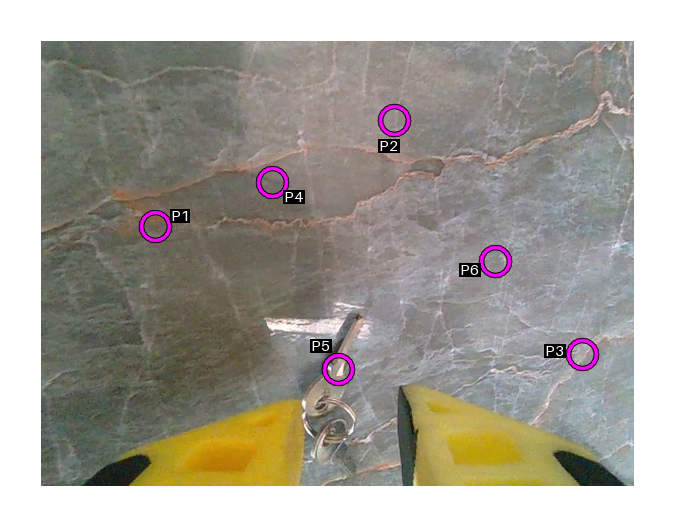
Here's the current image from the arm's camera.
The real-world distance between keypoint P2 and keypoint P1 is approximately 56 millimeters.
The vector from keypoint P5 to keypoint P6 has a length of 56 millimeters.
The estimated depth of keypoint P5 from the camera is 112 millimeters.
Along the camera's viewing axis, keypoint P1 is 82 millimeters out.
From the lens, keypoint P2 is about 91 millimeters away.
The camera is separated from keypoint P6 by 121 millimeters.
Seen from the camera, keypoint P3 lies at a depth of 160 millimeters.
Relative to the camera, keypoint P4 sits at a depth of 87 millimeters.
